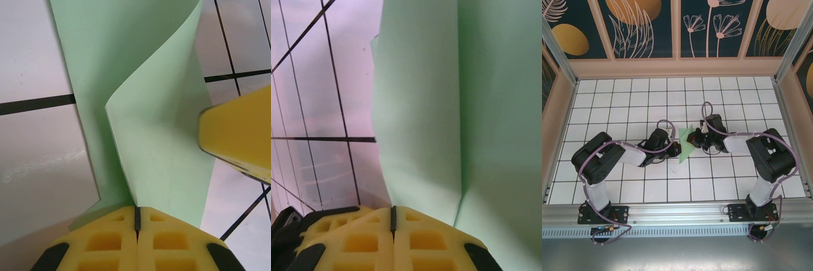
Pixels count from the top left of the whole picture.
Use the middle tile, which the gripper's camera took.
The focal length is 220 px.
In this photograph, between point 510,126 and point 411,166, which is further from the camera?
point 411,166

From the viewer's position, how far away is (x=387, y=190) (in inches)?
5.62

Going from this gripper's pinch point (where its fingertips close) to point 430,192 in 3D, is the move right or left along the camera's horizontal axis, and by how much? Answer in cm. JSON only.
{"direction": "right", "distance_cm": 1.7}

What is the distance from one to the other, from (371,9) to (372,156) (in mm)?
91

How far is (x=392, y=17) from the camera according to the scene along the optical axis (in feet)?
0.353

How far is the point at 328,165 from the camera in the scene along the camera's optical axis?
0.719 feet

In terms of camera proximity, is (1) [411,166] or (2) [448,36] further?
(1) [411,166]

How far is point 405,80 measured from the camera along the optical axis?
11.2cm

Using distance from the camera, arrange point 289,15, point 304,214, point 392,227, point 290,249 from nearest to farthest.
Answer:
point 392,227, point 290,249, point 289,15, point 304,214

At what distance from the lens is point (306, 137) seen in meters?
0.253

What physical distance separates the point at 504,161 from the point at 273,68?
13.07 inches

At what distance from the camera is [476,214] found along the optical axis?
0.101 meters

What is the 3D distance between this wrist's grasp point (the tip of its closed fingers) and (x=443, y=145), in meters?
0.039

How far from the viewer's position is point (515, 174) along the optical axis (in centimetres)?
8.5

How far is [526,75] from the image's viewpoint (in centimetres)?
7.6

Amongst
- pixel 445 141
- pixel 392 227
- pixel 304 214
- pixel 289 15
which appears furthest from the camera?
pixel 304 214

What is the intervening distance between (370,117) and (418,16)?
6.9 cm

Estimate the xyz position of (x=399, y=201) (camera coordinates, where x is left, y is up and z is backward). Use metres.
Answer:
(0.004, -0.040, -0.136)

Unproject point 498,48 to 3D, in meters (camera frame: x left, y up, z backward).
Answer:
(-0.032, 0.030, -0.080)

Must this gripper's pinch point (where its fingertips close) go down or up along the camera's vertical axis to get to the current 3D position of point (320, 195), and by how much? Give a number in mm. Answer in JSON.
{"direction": "down", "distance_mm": 36}

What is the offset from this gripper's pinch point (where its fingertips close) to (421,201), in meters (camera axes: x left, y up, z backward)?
(-0.014, 0.000, -0.028)

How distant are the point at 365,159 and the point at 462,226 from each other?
83 mm

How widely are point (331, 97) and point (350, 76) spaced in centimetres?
3.8

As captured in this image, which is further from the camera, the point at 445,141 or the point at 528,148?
the point at 445,141

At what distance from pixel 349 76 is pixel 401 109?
6.1 centimetres

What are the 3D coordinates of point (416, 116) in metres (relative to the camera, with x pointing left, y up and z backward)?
(-0.005, 0.009, -0.111)

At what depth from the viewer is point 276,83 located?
1.002 ft
